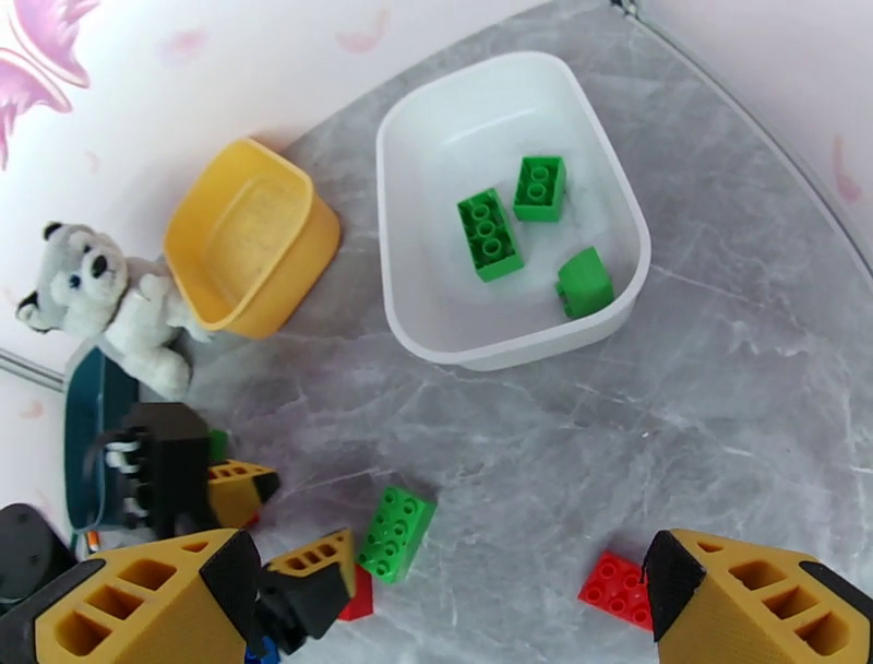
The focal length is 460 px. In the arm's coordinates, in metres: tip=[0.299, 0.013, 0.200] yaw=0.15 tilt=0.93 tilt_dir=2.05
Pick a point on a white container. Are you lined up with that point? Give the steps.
White container: pixel (503, 351)
Spot straight below the gripper: (579, 523)
Gap right in the image ≈ -0.026 m
Gap up in the image ≈ 0.095 m
Image right, in the arm's axes = (cos(yaw), sin(yaw)) = (cos(0.15), sin(0.15)) = (0.989, 0.149)
Image up, in the arm's axes = (-sin(yaw), cos(yaw)) = (-0.149, 0.989)
Move = gap right * image right + gap up * image up = -0.026 * (0.989, 0.149) + 0.095 * (-0.149, 0.989) = (-0.040, 0.090) m
Goal = tip + move = (0.299, 0.013) + (-0.040, 0.090) = (0.259, 0.103) m
Length of the move = sqrt((-0.040)^2 + 0.090^2) = 0.098 m
Lined up (within 0.02 m)? 0.098 >= 0.02, so no
